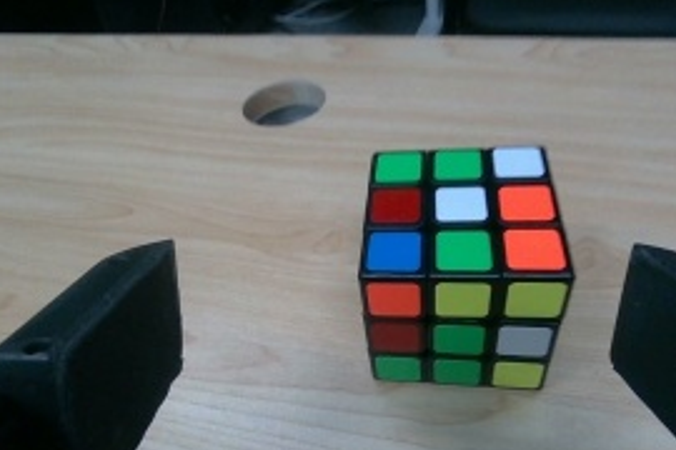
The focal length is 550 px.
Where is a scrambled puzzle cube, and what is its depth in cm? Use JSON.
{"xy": [466, 276], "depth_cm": 14.2}
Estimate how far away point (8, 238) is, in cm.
26.9
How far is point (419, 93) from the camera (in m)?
0.31
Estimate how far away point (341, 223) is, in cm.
24.3
